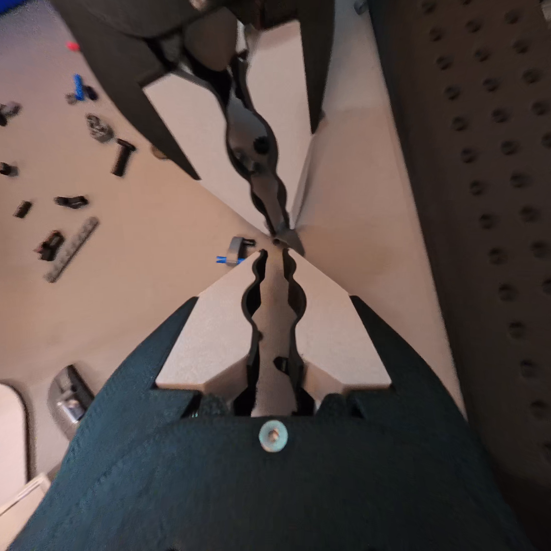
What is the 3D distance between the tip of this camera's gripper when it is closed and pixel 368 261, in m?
0.070

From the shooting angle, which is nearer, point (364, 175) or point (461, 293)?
point (461, 293)

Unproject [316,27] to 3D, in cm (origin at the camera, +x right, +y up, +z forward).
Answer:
(1.6, 9.5, 8.8)

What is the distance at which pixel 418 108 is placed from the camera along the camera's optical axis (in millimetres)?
158

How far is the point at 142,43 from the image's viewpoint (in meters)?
0.082

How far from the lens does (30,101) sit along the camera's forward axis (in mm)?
215

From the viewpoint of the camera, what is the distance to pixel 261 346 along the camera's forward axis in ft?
0.560

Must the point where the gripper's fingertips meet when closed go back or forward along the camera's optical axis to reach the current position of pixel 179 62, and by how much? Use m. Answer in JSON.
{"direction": "back", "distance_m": 0.057}

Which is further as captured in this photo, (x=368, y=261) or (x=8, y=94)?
(x=8, y=94)

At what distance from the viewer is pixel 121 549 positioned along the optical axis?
0.036m

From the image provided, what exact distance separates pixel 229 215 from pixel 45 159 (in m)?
0.181

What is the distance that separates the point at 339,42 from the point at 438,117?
105 mm

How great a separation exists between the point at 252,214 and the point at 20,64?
0.951 ft

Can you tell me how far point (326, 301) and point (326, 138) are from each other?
0.148 meters

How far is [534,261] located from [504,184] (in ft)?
0.161

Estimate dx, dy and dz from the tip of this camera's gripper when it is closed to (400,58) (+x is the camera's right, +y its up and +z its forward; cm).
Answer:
(8.8, 13.8, 1.3)

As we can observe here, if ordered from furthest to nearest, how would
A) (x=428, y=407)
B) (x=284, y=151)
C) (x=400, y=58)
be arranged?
(x=400, y=58), (x=284, y=151), (x=428, y=407)

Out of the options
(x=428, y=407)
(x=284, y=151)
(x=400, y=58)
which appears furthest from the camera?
(x=400, y=58)

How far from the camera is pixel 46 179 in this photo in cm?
20.5

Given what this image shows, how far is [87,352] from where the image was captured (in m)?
0.186

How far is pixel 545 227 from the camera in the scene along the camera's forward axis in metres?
0.137

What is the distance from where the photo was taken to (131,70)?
0.086m

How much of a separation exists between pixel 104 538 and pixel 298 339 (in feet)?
0.185

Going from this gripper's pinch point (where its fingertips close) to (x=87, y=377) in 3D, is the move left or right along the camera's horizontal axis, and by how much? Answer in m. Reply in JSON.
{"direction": "left", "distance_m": 0.150}

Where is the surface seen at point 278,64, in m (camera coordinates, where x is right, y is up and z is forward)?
(0.001, 0.086, 0.094)

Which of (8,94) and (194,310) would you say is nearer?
(194,310)

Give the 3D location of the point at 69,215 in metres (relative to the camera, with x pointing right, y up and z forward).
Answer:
(-0.178, 0.051, 0.199)
